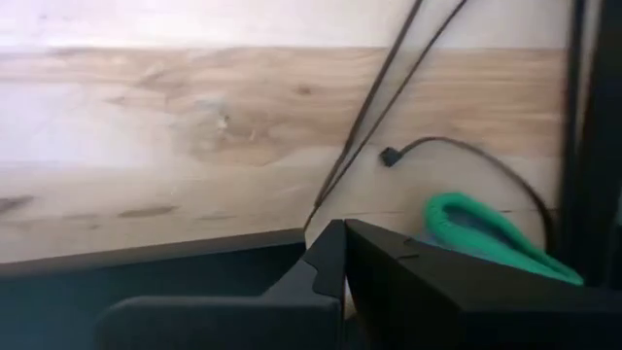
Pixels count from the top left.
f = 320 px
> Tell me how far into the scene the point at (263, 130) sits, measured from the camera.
12.7 centimeters
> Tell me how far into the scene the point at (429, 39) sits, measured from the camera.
12.4 centimeters
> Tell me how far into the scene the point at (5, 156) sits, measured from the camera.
12.4 centimeters
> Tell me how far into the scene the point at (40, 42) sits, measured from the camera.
11.7 centimeters
